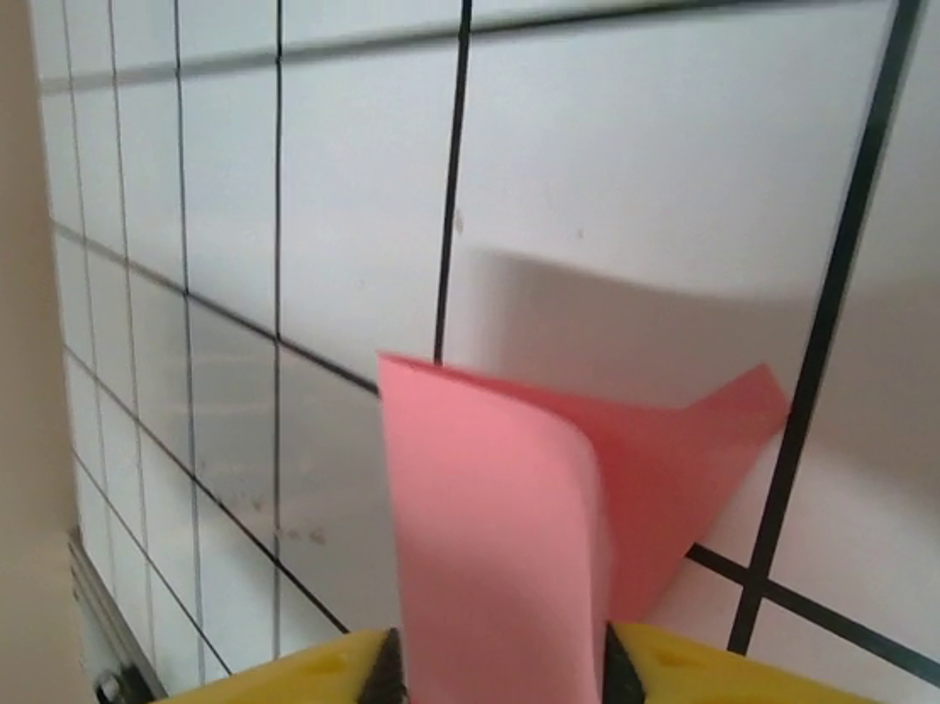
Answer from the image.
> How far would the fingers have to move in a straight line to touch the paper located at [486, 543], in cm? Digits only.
4.2
